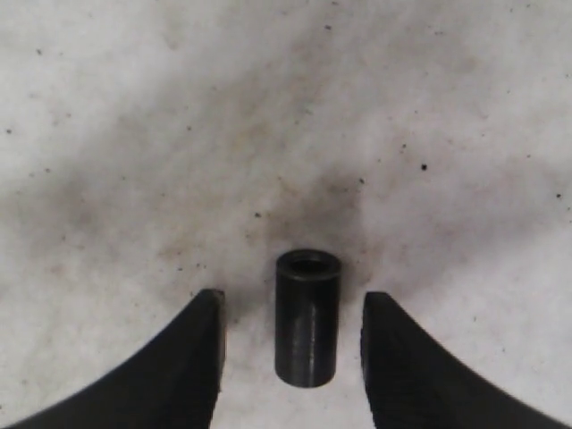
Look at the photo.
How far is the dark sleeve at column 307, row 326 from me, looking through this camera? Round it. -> 12 centimetres
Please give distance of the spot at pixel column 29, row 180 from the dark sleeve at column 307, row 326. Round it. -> 8 centimetres
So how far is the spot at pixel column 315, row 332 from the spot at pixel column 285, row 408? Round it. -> 4 centimetres
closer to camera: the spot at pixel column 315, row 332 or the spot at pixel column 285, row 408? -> The spot at pixel column 315, row 332
